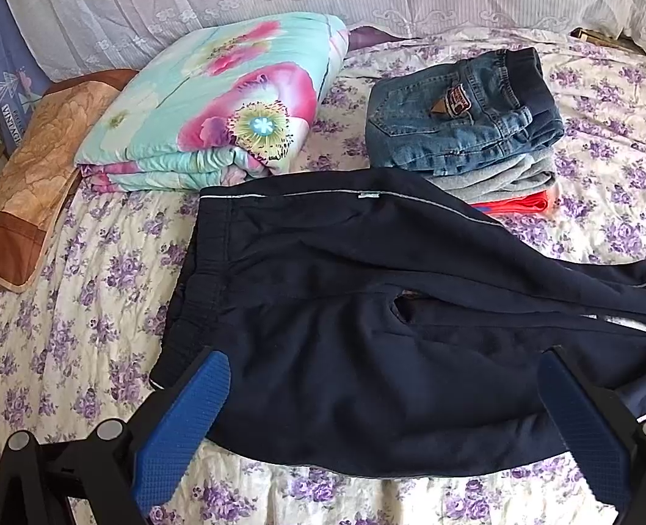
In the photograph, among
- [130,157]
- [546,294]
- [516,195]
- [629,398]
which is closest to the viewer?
[629,398]

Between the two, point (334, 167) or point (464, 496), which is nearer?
point (464, 496)

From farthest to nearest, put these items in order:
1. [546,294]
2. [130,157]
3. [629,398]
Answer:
[130,157] → [546,294] → [629,398]

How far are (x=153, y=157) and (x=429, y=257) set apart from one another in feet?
1.444

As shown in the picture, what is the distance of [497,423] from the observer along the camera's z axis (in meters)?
0.299

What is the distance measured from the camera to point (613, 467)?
0.054 m

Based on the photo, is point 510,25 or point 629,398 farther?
point 510,25

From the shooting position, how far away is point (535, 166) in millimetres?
412

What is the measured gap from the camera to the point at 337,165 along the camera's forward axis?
55.3cm

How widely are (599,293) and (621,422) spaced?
0.361 metres

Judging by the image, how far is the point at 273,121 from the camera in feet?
1.612

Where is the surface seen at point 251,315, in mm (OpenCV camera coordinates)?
(-80, 59, 414)

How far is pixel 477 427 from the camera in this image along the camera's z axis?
11.96 inches

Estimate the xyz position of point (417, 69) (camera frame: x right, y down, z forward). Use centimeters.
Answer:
(16.4, -35.7, 61.2)

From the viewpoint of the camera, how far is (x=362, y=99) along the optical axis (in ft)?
2.046

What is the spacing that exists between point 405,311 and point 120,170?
1.708 ft

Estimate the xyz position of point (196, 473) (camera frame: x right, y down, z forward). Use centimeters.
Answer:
(-13.7, 21.3, 32.7)

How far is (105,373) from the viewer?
411 mm

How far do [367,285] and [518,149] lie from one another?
0.235 metres

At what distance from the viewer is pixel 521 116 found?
345 millimetres

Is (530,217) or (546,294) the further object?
(530,217)

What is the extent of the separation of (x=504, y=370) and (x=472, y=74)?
13.74 inches

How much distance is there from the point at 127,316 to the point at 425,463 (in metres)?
0.401
